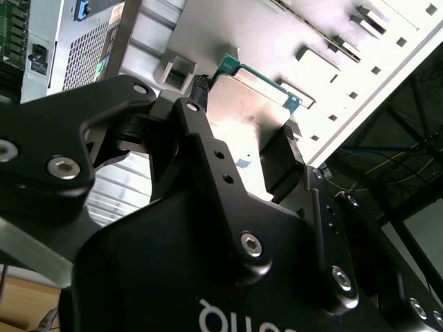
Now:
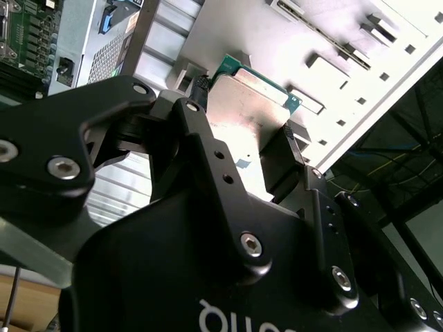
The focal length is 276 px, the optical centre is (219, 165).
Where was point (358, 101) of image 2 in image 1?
[349, 95]
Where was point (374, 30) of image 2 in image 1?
[363, 22]
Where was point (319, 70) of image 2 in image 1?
[309, 63]
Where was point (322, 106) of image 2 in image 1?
[312, 101]
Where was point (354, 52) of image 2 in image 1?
[344, 45]
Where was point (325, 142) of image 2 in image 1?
[317, 138]
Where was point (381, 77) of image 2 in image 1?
[372, 70]
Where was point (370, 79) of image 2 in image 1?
[361, 73]
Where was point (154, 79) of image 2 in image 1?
[142, 73]
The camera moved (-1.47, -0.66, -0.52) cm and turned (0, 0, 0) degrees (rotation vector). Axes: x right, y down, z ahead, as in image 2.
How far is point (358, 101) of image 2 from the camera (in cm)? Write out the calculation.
Match in image 1: (349, 95)
Lens distortion: small
With the camera's turn undone = (349, 95) rotated by (0, 0, 0) degrees = (349, 95)
Disparity in x = 349 - 358 = -9 px, too small to triangulate
Estimated depth: about 38.2 cm
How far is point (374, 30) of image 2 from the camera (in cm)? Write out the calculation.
Match in image 1: (363, 22)
Lens distortion: small
With the camera's turn undone = (363, 22) rotated by (0, 0, 0) degrees = (363, 22)
Disparity in x = 363 - 374 = -11 px
Pixels from centre = 363 - 219 = 144 px
Depth = (focal length * move right - pixels from centre * move ahead) / disparity = (276 * (-1.47) - 144 * (-0.52)) / (-11) = (-405.72 - (-74.88)) / (-11) = -330.84 / (-11) = 30.1 cm
